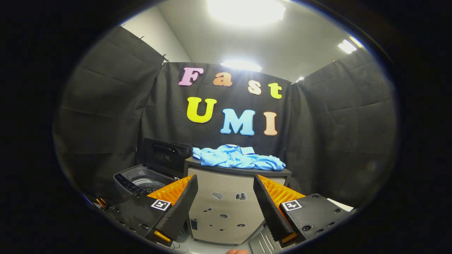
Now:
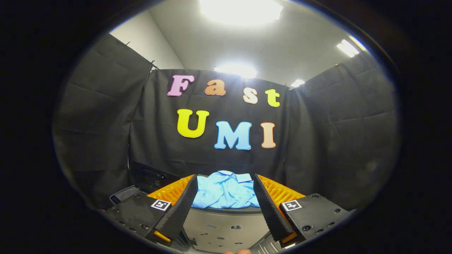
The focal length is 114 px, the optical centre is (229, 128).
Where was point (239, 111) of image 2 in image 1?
[244, 100]
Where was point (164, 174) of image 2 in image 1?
[175, 148]
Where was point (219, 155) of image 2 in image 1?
[225, 139]
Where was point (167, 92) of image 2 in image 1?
[178, 82]
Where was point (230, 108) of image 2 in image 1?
[235, 97]
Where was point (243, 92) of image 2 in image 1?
[248, 84]
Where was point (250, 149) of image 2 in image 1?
[254, 135]
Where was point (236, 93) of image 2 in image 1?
[242, 84]
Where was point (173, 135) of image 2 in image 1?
[182, 120]
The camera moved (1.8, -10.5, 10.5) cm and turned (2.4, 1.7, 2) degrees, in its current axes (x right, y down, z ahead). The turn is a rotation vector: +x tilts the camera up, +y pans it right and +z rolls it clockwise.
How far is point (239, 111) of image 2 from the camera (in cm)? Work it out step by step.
Match in image 1: (244, 100)
Lens distortion: too large to triangulate
Estimated depth ≈ 112.7 cm
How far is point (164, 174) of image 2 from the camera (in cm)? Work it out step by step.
Match in image 1: (175, 148)
Lens distortion: too large to triangulate
Estimated depth ≈ 46.5 cm
